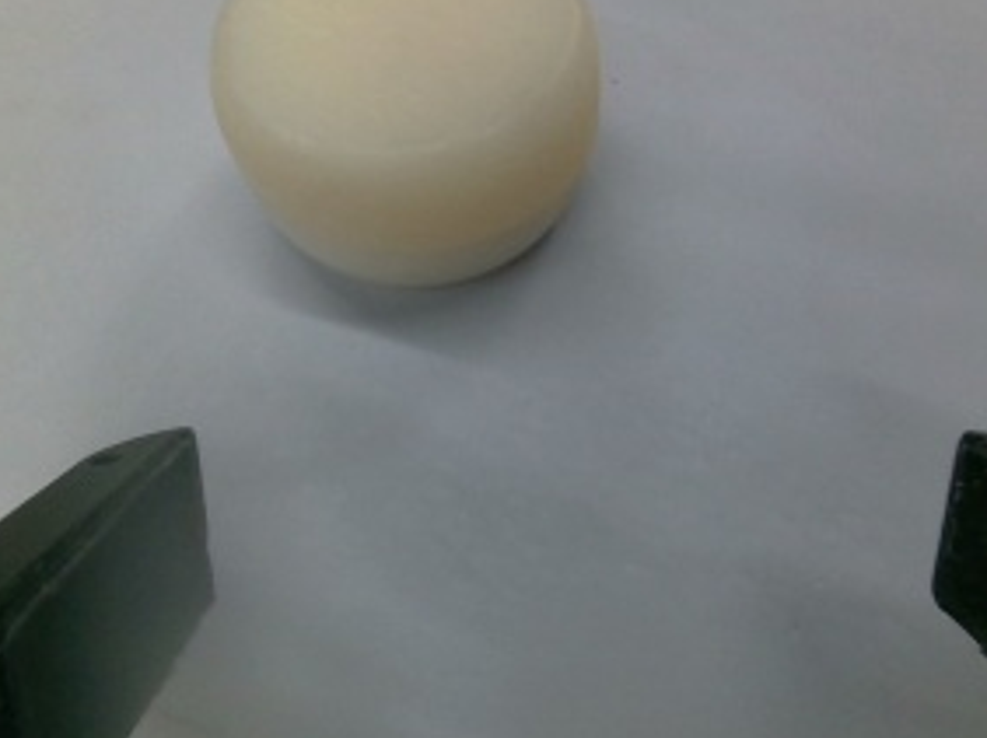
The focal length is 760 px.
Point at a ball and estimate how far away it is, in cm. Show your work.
Position in the image: (407, 120)
Opposite edges: (225, 136), (593, 136)
Apparent span = 593 − 225 = 368 px
Physical span ≈ 6.0 cm
Depth = focal length × physical span ÷ apparent span = 760 × 6.0 ÷ 368 = 12.4 cm
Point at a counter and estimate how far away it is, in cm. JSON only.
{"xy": [845, 250], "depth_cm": 14.7}
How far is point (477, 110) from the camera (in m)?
0.116
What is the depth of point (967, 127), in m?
0.158
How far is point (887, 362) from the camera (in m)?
0.138
